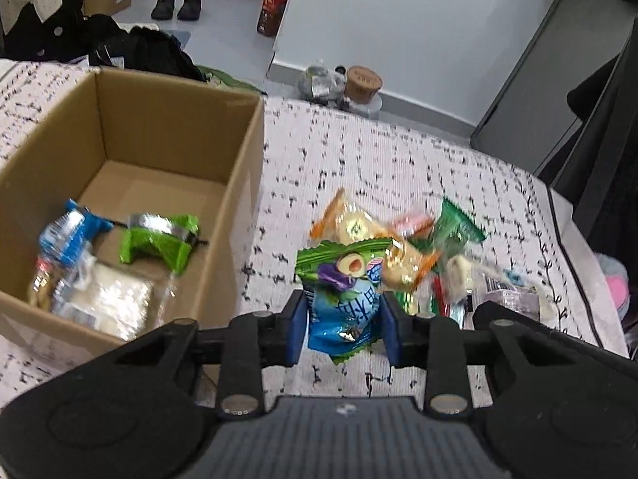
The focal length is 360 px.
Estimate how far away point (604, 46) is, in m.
0.797
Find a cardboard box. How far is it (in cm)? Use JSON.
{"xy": [130, 141], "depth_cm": 27.1}
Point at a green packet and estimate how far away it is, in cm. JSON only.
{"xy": [170, 239], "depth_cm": 23.4}
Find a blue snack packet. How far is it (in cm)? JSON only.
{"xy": [338, 276], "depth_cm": 13.7}
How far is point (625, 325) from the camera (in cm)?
36.3
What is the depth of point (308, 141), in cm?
37.4
